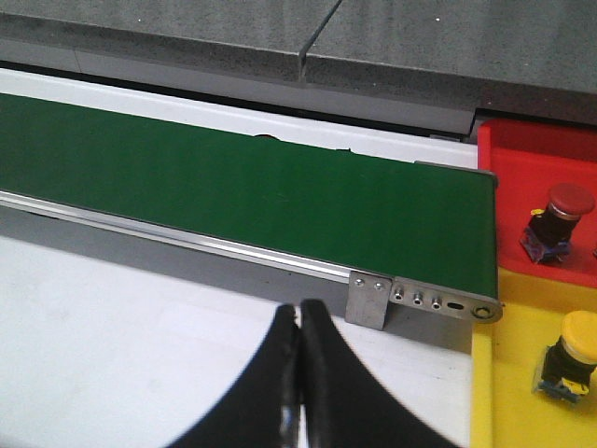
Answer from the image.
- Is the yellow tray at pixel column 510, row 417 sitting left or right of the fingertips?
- To reach the yellow tray at pixel column 510, row 417, the hand has to go right.
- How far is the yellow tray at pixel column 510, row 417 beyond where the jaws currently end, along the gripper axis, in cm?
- In the pointing direction, the distance still to close between the jaws and the yellow tray at pixel column 510, row 417 is 17.1 centimetres.
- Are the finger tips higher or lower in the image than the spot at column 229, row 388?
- The finger tips are higher in the image.
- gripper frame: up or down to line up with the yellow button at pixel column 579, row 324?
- For pointing at the yellow button at pixel column 579, row 324, the required vertical shift in the gripper frame is down.
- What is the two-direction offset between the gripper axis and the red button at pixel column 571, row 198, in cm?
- The alignment correction needed for the red button at pixel column 571, row 198 in the gripper frame is 23.4 centimetres right and 5.8 centimetres down.
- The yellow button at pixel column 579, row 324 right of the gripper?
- Yes
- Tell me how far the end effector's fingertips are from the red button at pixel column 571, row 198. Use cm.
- The gap between the jaw tips and the red button at pixel column 571, row 198 is about 37.4 centimetres.
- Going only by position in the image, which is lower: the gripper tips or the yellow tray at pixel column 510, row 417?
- The yellow tray at pixel column 510, row 417 is lower in the image.
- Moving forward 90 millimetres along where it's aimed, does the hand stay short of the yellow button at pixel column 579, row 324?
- Yes
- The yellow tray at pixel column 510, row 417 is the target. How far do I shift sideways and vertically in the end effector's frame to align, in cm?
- Aligning the claw with the yellow tray at pixel column 510, row 417 in the end effector's frame takes 15.5 centimetres right and 19.0 centimetres down.
